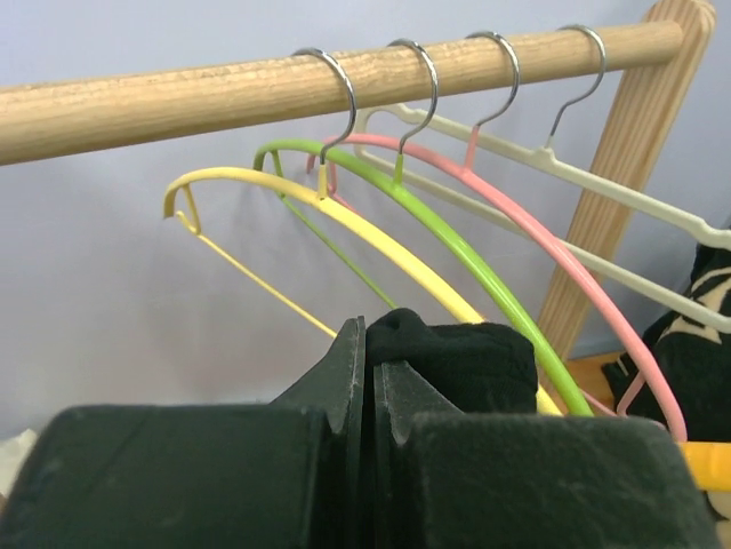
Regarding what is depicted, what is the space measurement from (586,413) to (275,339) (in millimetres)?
486

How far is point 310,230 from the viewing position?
1.772 feet

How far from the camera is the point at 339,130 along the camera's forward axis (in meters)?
0.47

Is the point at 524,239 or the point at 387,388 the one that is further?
the point at 524,239

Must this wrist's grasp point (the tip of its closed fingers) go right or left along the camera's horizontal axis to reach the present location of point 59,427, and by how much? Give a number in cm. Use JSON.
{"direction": "left", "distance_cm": 2.3}

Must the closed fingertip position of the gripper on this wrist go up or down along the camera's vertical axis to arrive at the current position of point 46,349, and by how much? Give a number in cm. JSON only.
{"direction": "down", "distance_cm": 7.2}

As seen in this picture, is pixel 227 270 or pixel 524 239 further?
pixel 524 239

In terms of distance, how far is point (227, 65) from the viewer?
19.6 cm

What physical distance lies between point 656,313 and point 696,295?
0.26 m

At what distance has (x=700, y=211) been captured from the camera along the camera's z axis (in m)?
0.67

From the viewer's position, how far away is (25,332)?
1.771ft

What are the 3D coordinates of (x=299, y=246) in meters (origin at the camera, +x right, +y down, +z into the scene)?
(-0.089, -0.040, 0.552)

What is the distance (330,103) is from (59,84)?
0.11 m

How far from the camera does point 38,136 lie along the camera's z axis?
16.7 centimetres

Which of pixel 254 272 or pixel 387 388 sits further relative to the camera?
pixel 254 272

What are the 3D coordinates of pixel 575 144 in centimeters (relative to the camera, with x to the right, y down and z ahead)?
(25.0, -16.5, 54.6)

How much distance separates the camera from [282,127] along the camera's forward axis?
0.45 meters

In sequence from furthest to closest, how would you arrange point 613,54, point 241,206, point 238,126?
point 241,206 → point 613,54 → point 238,126

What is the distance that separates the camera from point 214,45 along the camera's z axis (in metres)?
0.39

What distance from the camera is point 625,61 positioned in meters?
0.29

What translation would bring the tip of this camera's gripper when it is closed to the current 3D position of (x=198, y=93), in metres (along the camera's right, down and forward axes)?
(-0.073, -0.096, 0.037)

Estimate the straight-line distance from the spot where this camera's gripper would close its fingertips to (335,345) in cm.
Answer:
3.2

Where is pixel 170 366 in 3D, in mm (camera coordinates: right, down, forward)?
(-288, 125, 634)

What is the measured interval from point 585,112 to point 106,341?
2.171 feet

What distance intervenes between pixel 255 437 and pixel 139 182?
492 mm

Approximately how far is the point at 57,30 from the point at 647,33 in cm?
44.3

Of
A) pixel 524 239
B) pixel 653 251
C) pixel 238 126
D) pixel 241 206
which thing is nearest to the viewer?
pixel 238 126
